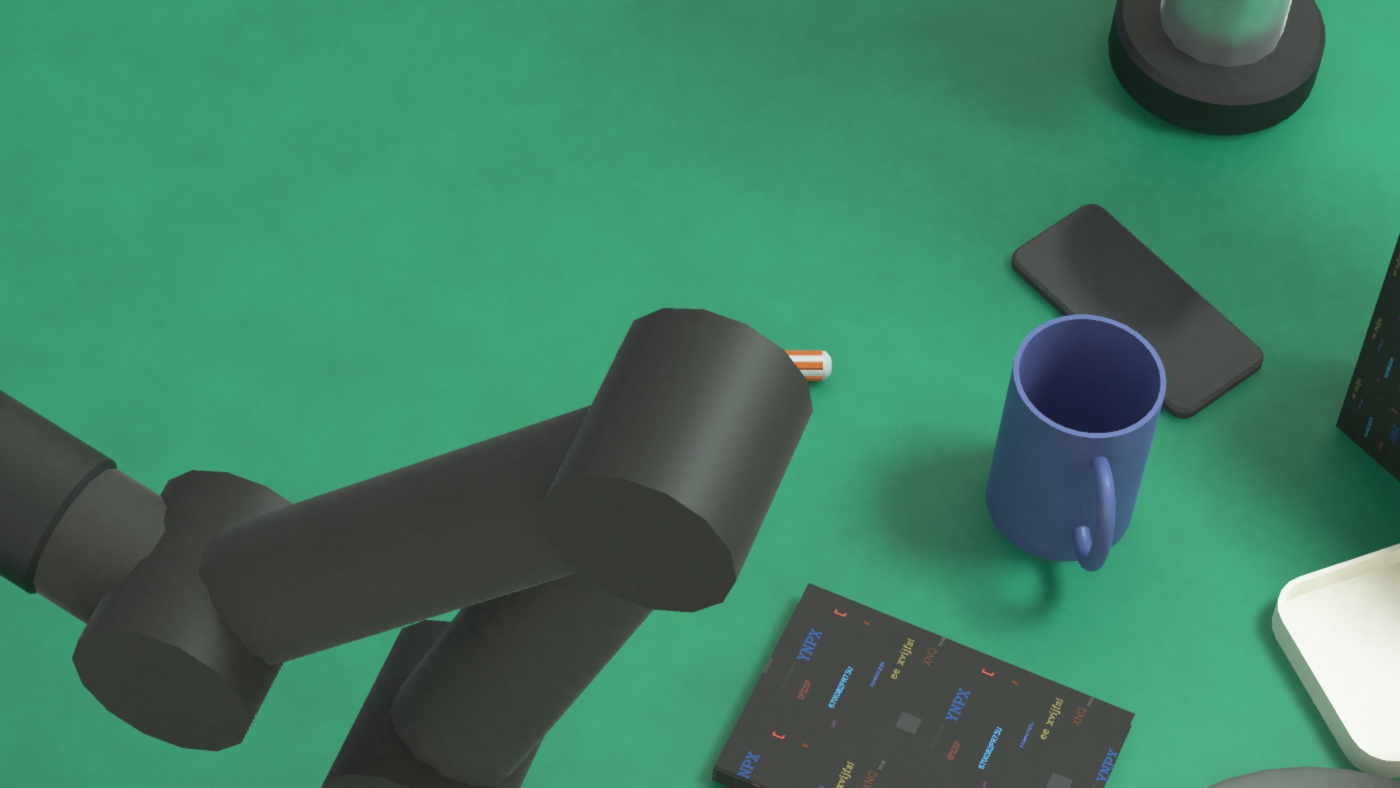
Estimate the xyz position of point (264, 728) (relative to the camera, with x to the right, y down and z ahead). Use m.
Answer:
(-0.223, 0.172, 2.102)

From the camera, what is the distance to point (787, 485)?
2.22 metres

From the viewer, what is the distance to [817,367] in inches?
88.42

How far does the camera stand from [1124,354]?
7.104 ft

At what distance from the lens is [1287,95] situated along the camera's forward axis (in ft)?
7.78

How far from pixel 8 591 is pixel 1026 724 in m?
0.54

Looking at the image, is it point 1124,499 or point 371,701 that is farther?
point 1124,499

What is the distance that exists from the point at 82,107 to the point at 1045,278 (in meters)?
0.56

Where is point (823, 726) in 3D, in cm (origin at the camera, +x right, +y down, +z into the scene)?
(6.4, 17.1, 211.1)

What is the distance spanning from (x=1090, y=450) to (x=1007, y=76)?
358mm

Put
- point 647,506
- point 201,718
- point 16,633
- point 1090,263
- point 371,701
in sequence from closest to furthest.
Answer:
1. point 647,506
2. point 201,718
3. point 371,701
4. point 16,633
5. point 1090,263

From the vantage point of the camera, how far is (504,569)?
172.7 cm

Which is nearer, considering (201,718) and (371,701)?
(201,718)

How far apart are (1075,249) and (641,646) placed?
1.200 feet

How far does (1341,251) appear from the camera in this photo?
7.680ft

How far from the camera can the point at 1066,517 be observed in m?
2.17

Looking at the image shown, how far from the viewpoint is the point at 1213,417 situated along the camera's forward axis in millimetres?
2264

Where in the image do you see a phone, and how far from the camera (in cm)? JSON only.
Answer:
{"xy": [1142, 299], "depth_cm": 229.9}
